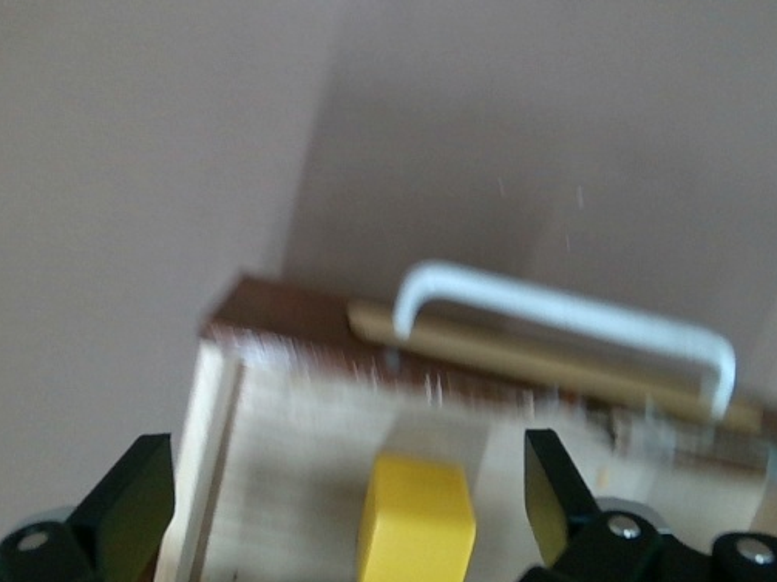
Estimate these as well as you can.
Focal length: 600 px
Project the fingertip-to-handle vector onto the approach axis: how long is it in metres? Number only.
0.123
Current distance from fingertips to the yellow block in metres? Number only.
0.152
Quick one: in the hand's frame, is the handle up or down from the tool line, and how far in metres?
0.019 up
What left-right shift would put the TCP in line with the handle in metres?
0.032 right
